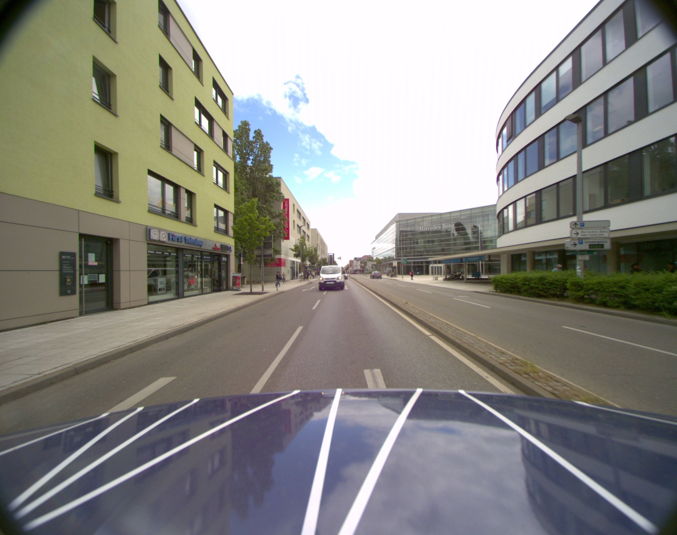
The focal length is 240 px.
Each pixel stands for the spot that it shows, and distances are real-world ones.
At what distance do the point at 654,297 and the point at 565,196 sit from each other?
12.4m

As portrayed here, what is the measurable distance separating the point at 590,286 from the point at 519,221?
37.2ft

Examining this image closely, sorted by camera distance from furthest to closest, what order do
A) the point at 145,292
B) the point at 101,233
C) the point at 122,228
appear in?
the point at 145,292 → the point at 122,228 → the point at 101,233

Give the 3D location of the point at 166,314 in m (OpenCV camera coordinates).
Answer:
(-6.82, 1.73, 9.34)

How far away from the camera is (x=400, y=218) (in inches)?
3065

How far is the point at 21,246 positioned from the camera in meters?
6.38

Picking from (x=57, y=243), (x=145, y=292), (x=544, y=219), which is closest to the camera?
(x=57, y=243)

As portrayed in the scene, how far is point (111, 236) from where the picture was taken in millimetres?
8848

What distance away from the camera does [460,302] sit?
42.9ft

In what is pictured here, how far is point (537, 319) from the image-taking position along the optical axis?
349 inches

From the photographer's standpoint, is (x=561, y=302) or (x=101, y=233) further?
(x=561, y=302)

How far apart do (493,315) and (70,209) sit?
15157 mm

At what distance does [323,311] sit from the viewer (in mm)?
9704

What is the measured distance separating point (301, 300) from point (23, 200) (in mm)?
10179

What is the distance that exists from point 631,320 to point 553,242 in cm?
883

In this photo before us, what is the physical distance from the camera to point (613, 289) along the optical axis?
8.63m

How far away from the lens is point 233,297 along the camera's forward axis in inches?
567

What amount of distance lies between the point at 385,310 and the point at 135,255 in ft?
35.2

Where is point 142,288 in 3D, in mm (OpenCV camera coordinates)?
(-8494, 782, 10212)

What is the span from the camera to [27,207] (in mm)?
6533

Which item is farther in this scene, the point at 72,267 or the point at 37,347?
the point at 72,267

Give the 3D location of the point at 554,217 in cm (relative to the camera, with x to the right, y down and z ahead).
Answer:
(1479, -359, 1635)

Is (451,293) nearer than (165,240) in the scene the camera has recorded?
No
